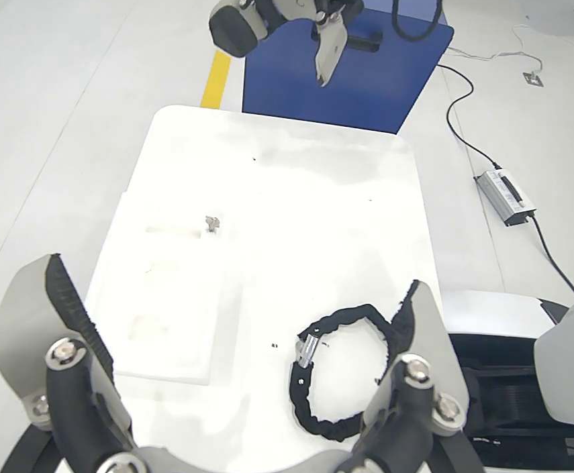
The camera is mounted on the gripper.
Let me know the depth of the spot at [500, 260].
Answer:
Its depth is about 146.8cm.
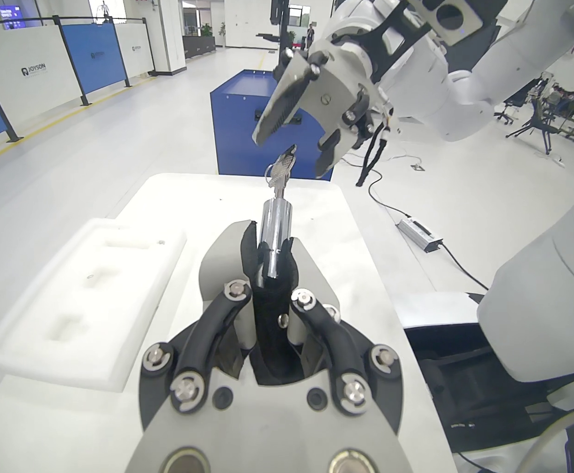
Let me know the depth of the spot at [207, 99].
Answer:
Its depth is about 377.5cm.
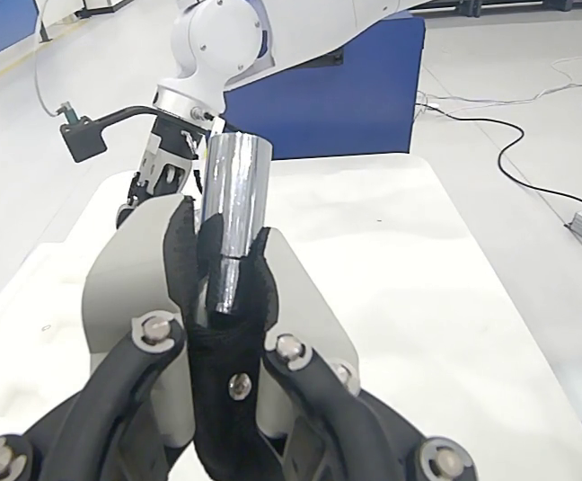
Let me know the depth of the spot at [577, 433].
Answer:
Its depth is about 38.5cm.
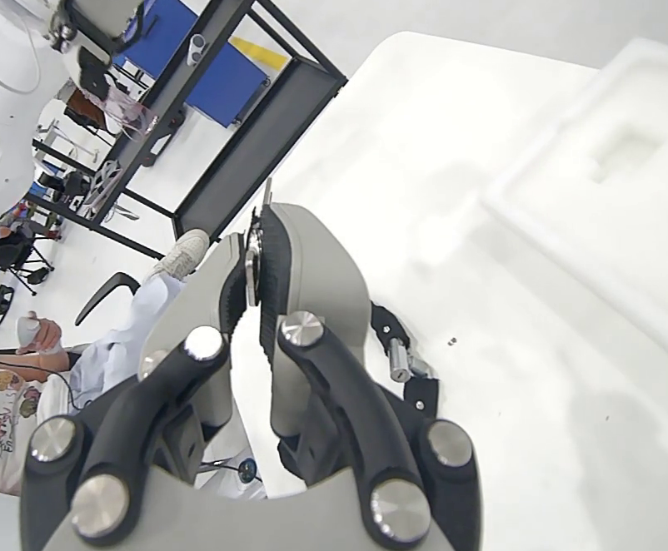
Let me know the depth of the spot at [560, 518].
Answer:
Its depth is about 33.1cm.
